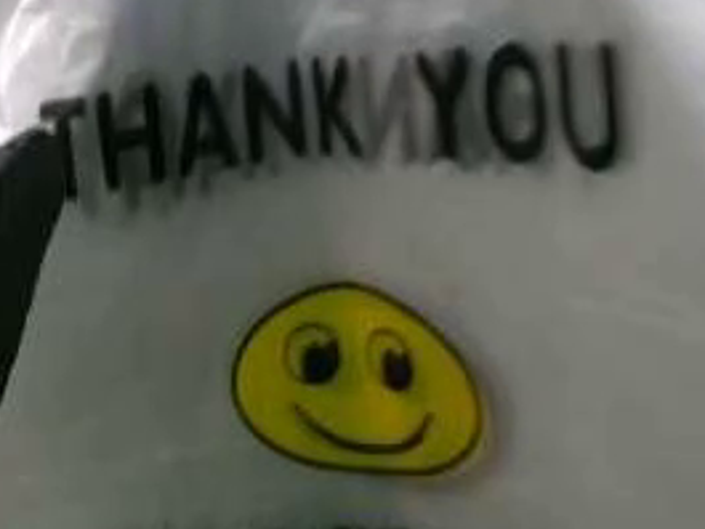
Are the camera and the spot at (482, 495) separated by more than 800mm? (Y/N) N
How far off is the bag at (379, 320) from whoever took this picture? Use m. 0.34
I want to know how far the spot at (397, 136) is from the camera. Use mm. 312
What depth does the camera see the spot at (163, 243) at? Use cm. 34
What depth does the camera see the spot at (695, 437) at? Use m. 0.25
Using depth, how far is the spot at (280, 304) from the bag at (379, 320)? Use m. 0.04
